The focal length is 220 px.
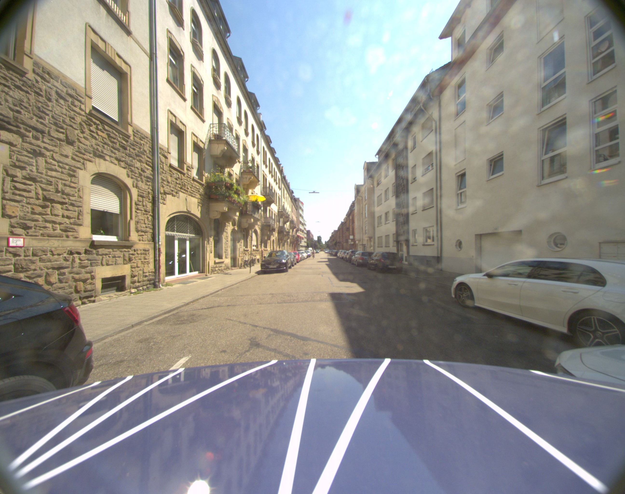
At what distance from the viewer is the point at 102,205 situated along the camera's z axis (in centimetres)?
675

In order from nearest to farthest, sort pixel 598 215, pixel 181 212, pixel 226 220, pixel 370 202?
1. pixel 598 215
2. pixel 181 212
3. pixel 226 220
4. pixel 370 202

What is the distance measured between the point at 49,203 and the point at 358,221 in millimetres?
43141

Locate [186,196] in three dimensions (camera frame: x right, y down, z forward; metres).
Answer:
(-6.21, -2.55, 10.68)

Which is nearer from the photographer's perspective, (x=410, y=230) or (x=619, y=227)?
(x=619, y=227)

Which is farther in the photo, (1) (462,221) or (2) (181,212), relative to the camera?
(1) (462,221)

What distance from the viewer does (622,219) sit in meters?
6.14

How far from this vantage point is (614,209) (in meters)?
6.31

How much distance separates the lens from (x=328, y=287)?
9.53 metres

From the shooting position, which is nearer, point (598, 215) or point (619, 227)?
point (619, 227)

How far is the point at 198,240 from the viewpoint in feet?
41.2

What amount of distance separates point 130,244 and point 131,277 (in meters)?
1.12

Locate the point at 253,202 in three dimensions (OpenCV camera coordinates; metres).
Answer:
(-5.11, -3.98, 18.70)

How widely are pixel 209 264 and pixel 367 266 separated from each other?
38.2ft

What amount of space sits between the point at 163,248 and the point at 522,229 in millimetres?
15091

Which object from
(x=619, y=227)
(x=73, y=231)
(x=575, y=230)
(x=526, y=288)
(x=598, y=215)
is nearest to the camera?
(x=526, y=288)

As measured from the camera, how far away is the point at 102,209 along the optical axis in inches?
266

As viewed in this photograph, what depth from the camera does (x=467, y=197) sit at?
40.9 ft

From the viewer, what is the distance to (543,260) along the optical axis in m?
8.32

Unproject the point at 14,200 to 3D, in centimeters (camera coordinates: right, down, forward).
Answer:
(-631, -104, 463)

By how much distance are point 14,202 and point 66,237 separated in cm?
117

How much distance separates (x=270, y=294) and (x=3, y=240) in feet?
21.0

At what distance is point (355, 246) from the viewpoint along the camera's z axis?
183 feet
